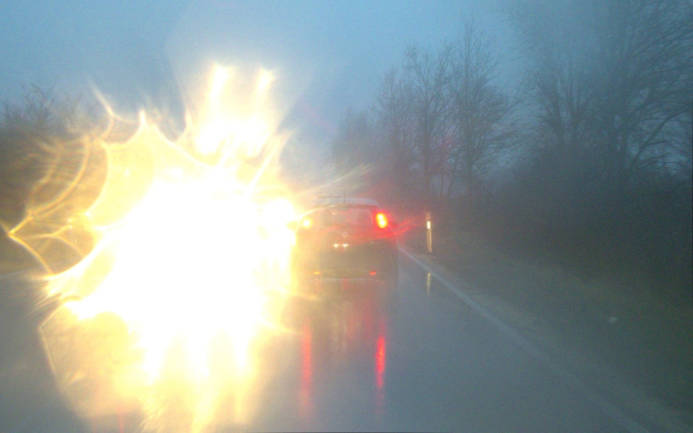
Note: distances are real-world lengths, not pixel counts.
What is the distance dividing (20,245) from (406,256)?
1781 centimetres

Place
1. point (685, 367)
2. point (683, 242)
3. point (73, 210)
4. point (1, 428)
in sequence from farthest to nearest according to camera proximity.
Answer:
1. point (73, 210)
2. point (683, 242)
3. point (685, 367)
4. point (1, 428)

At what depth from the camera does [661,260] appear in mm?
24625

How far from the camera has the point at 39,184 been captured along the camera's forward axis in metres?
43.3

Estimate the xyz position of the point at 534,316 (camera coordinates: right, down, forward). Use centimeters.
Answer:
(244, 133, 1584)

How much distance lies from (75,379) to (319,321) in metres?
8.33

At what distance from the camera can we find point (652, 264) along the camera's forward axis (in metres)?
25.2

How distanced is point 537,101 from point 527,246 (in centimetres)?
398

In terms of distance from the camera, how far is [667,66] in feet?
78.9

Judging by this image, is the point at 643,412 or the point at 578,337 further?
the point at 578,337

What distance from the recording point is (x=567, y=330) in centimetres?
1464

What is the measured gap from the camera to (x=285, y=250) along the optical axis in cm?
1812

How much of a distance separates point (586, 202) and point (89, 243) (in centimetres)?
1259

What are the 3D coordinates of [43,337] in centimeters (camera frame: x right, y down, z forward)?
(-311, 129, 1277)

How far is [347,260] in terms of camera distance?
1813cm

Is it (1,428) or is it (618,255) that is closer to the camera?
(1,428)

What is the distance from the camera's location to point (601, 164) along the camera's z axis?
88.9 feet

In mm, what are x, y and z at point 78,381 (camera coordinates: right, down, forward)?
(-2155, 1359, 10010)

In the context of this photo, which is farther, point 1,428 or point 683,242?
point 683,242

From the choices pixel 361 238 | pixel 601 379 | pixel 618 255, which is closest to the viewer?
pixel 601 379

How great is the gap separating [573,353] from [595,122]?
616 inches

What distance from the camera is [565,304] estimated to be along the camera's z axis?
18.1 metres

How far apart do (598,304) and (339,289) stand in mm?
3929
